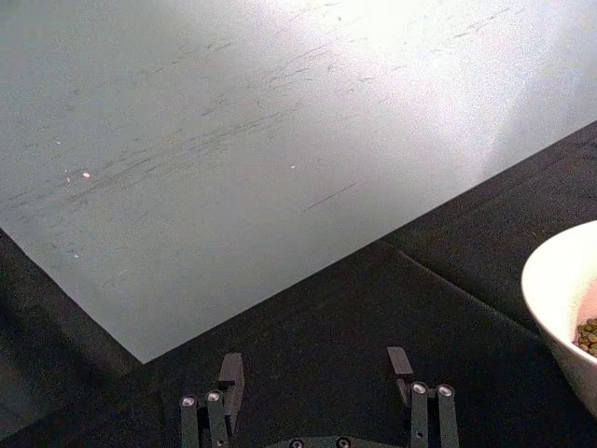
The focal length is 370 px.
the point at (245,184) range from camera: 0.683 m
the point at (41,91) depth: 0.543 m
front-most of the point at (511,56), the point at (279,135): the point at (279,135)
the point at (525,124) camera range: 0.863 m
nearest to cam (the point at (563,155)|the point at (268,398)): the point at (268,398)
